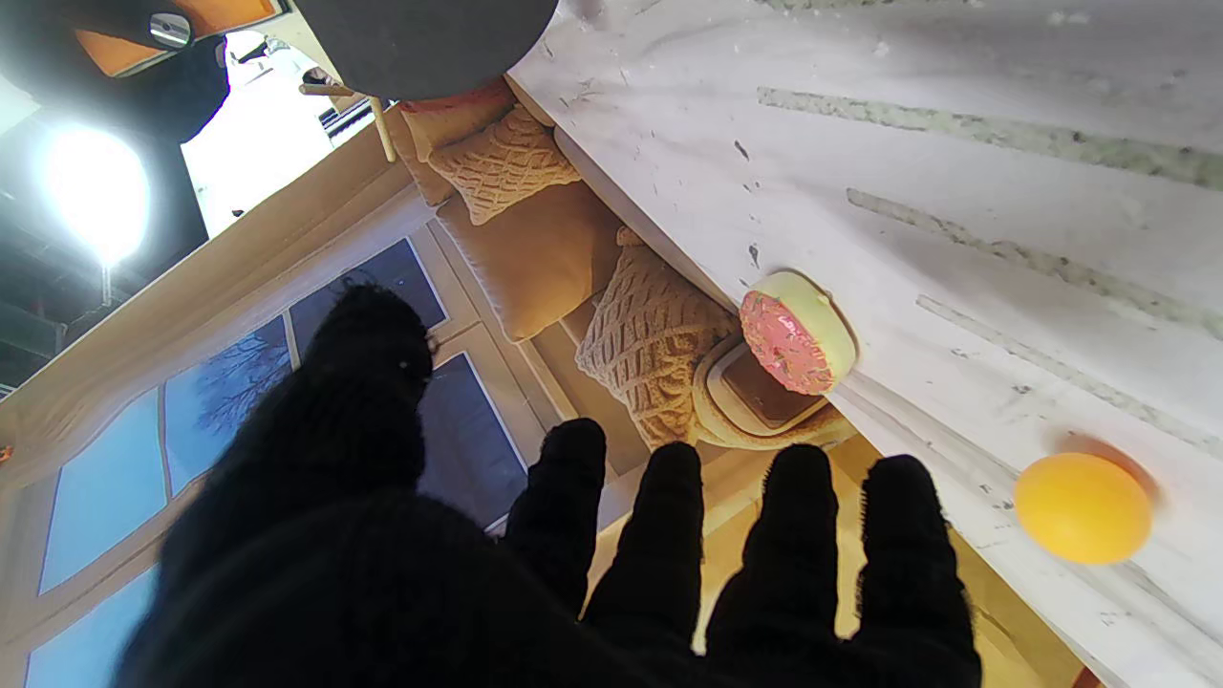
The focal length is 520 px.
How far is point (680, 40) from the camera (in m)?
0.260
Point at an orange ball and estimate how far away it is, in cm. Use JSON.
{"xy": [1083, 507], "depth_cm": 18.0}
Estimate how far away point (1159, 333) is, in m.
0.141
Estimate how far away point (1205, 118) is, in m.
0.103
